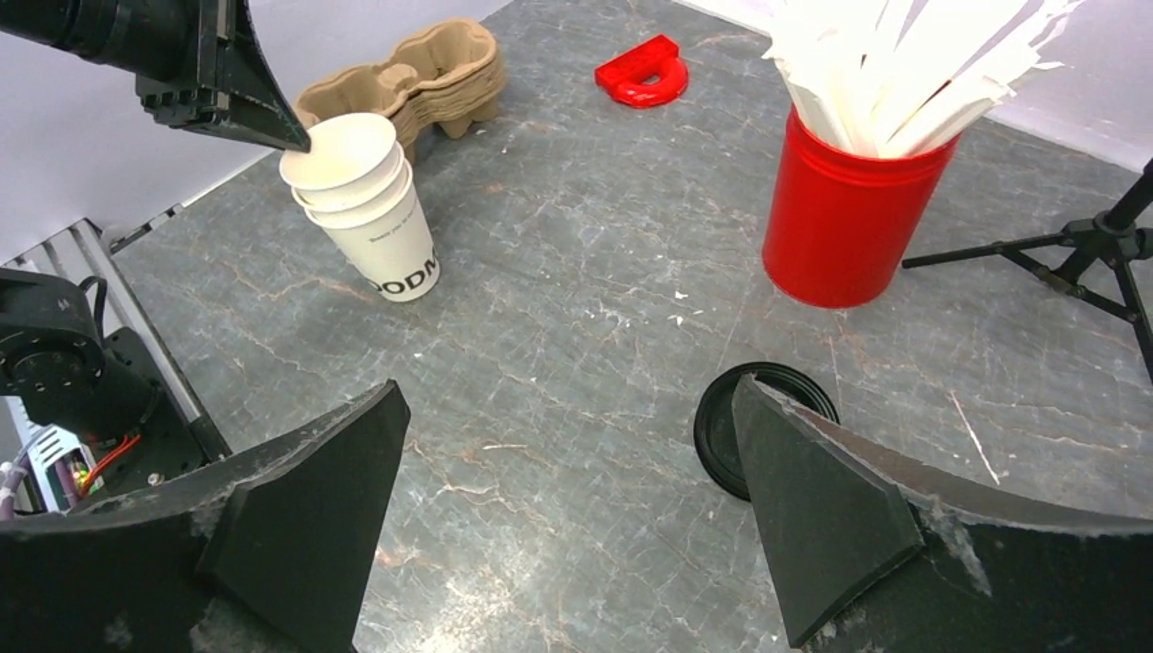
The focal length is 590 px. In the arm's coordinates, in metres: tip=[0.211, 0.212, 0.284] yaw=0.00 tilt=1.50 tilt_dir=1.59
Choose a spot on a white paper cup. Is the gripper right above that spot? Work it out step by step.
White paper cup: at (378, 231)
Going straight down, the gripper lands at: (630, 599)
Offset right in the picture ~ -0.175 m
Offset up in the picture ~ 0.246 m
Picture right, in the arm's axes = (cos(yaw), sin(yaw)) = (cos(0.00), sin(0.00)) = (1.000, 0.000)
Picture up, in the arm's axes = (-sin(yaw), cos(yaw)) = (0.000, 1.000)
Move = offset right * picture right + offset up * picture up = -0.175 * (1.000, 0.000) + 0.246 * (0.000, 1.000) = (-0.175, 0.246) m
Target = tip + move = (0.211, 0.212) + (-0.175, 0.246) = (0.036, 0.458) m
Length of the move = sqrt((-0.175)**2 + 0.246**2) = 0.302 m
Lined up (within 0.02 m)? 0.302 >= 0.02, so no
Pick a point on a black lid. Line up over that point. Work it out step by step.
Black lid: at (714, 431)
Going straight down, the gripper lands at: (630, 599)
Offset right in the picture ~ 0.063 m
Offset up in the picture ~ 0.100 m
Picture right, in the arm's axes = (cos(yaw), sin(yaw)) = (cos(0.00), sin(0.00)) = (1.000, 0.000)
Picture up, in the arm's axes = (-sin(yaw), cos(yaw)) = (0.000, 1.000)
Move = offset right * picture right + offset up * picture up = 0.063 * (1.000, 0.000) + 0.100 * (0.000, 1.000) = (0.063, 0.100) m
Target = tip + move = (0.211, 0.212) + (0.063, 0.100) = (0.274, 0.312) m
Length of the move = sqrt(0.063**2 + 0.100**2) = 0.118 m
Lined up to begin with (within 0.02 m)? 0.118 >= 0.02, so no
